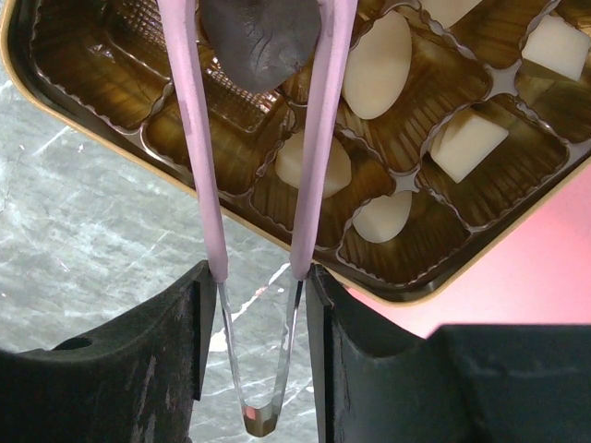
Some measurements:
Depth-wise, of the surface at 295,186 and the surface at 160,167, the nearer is the surface at 160,167.
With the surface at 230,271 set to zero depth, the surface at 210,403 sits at 7 cm.
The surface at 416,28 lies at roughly 14 cm from the camera.
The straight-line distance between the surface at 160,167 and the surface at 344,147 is 8 cm.
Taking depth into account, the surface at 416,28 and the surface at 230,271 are 16 cm apart.
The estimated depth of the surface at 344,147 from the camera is 17 cm.
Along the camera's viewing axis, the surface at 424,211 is 18 cm out.
